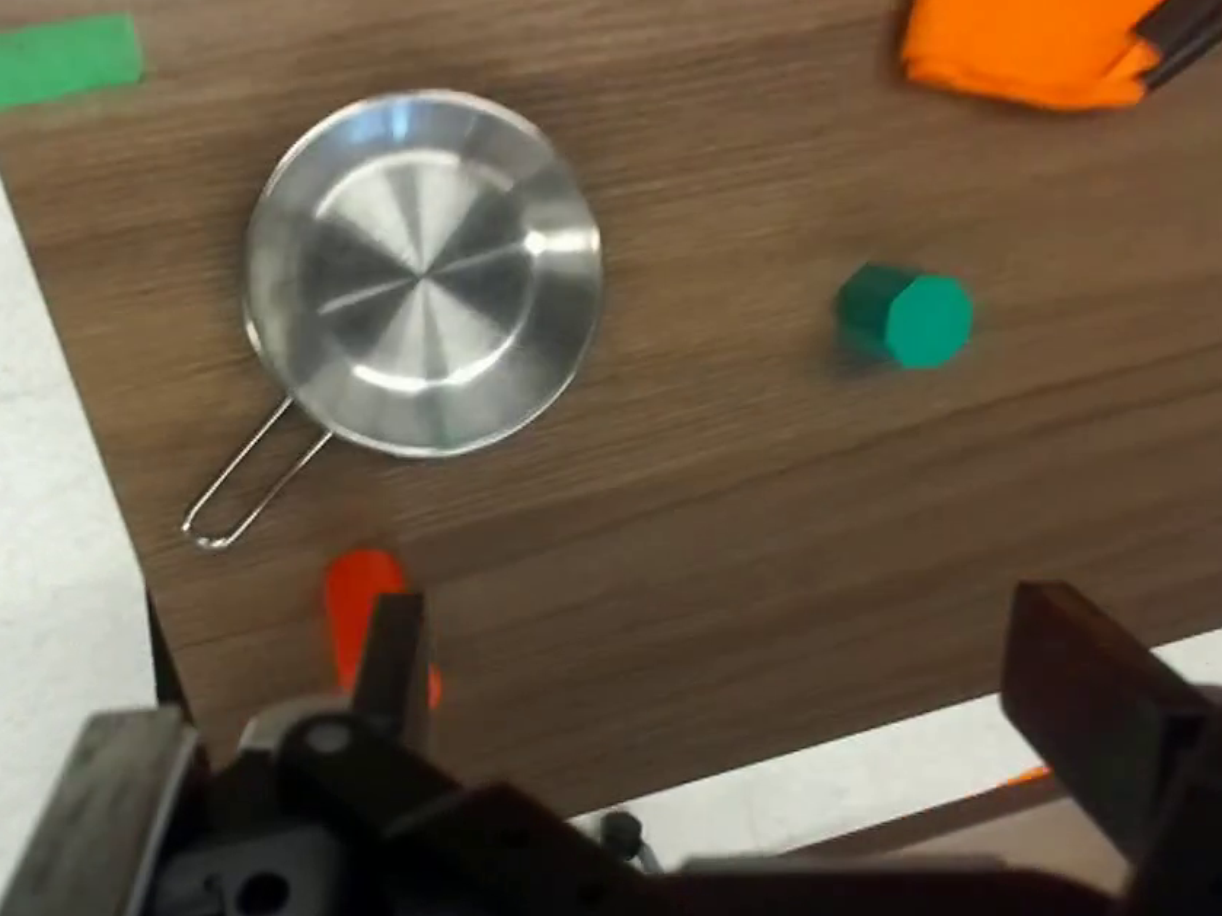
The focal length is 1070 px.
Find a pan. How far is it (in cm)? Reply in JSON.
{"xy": [423, 236], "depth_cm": 40.7}
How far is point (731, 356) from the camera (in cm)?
45.8
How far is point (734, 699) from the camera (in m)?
0.522
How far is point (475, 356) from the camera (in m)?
0.430
